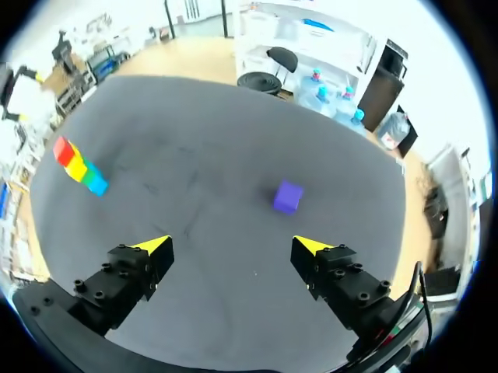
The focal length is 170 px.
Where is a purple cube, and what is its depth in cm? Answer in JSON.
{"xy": [287, 196], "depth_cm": 19.7}
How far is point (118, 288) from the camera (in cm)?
4.1
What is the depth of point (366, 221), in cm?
20.7
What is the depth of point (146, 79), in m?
0.401
